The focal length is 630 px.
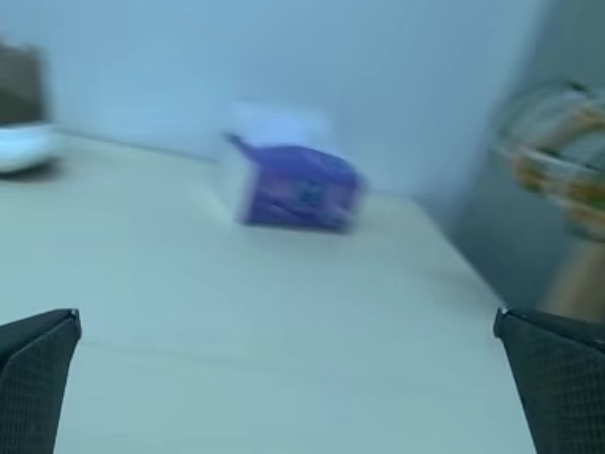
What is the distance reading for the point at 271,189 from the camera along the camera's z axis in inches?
22.66

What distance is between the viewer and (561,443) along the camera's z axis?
8.8 centimetres

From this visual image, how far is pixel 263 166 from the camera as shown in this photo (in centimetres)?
56.1

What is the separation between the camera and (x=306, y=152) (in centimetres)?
62.0

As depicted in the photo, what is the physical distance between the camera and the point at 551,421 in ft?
0.30
